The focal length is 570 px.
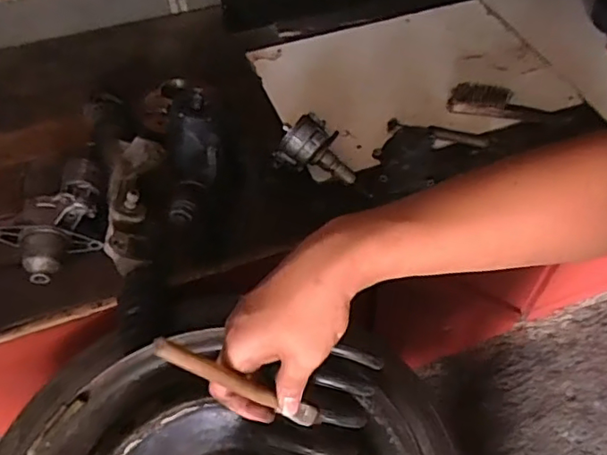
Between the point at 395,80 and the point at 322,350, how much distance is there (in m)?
0.751

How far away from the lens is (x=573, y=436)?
1.303 m

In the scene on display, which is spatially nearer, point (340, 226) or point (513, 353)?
point (340, 226)

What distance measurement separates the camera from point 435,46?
3.588ft

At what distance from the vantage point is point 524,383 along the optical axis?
4.525 feet

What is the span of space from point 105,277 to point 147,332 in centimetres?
13.1

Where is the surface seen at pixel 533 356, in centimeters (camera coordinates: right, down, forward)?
(58.8, 32.9, 141.3)

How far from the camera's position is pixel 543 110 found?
972mm

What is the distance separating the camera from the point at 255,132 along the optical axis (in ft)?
3.093

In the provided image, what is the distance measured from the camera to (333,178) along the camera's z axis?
895mm

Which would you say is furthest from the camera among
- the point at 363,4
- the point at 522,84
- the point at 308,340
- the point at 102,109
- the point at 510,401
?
the point at 510,401

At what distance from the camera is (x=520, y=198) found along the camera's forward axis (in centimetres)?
35.9

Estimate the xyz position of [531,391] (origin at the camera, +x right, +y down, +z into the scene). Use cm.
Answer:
(56.2, 40.6, 136.2)

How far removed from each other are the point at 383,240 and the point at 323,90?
68.6 cm

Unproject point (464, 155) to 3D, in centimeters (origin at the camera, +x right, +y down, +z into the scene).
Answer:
(26.8, -11.9, 92.9)

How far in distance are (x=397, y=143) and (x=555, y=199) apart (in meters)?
0.529

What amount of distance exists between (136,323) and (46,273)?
0.527 ft

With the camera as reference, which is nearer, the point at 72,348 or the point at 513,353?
the point at 72,348

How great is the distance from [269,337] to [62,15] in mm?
1070

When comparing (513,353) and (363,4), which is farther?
(513,353)

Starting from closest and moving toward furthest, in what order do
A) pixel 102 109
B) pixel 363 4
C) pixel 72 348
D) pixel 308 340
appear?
pixel 308 340, pixel 72 348, pixel 102 109, pixel 363 4

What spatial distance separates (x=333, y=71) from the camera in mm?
1033

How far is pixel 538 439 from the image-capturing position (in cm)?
129.5
